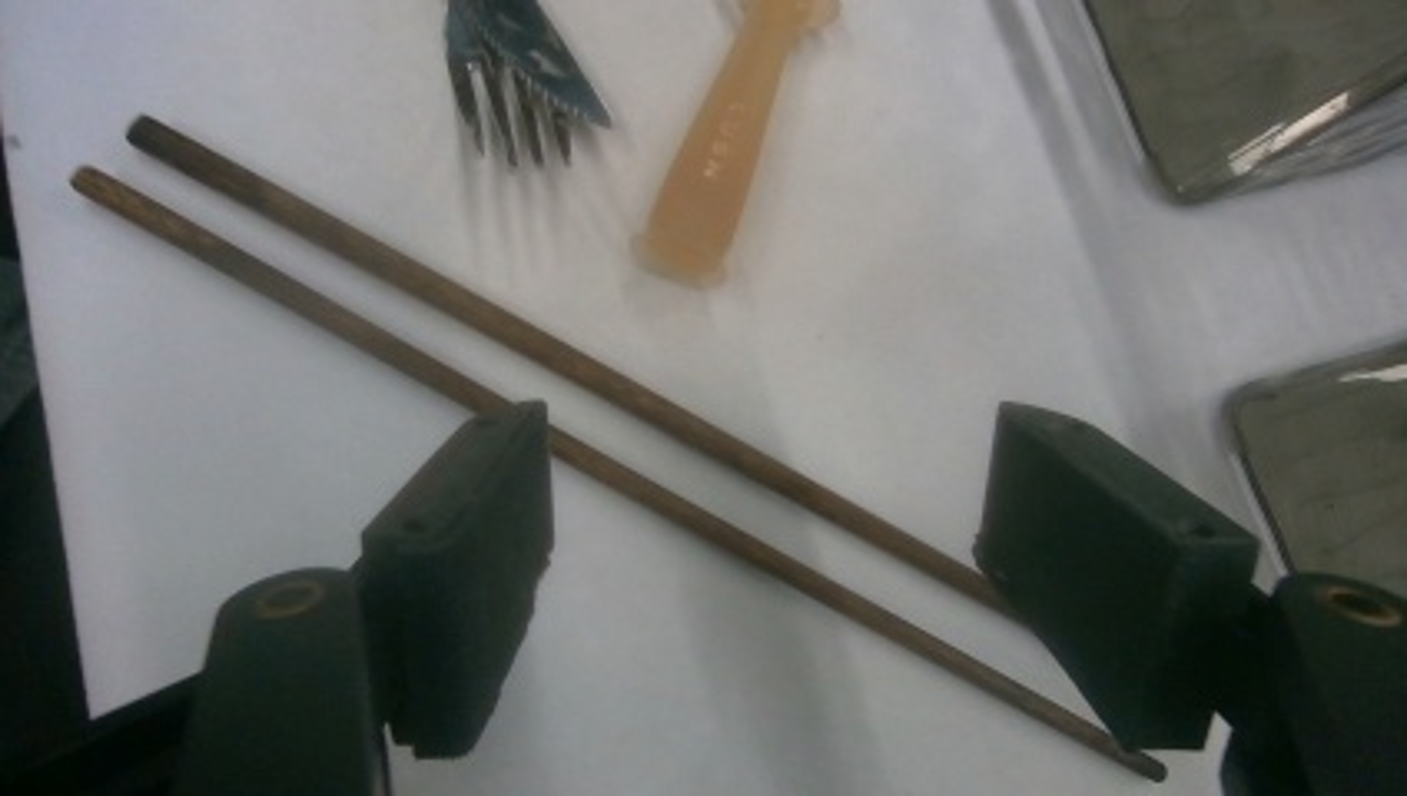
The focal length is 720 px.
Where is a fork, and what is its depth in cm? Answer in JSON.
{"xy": [509, 61], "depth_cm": 16.3}
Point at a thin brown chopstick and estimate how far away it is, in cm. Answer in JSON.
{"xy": [134, 207], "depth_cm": 14.8}
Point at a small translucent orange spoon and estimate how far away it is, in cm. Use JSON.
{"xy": [681, 247], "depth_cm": 14.7}
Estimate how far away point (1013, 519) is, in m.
0.09
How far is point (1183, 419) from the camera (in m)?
0.17
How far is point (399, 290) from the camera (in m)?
0.15
